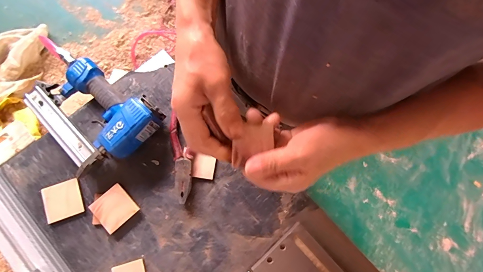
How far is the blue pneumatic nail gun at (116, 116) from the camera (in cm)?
48.8
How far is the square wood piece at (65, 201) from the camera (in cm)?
47.2
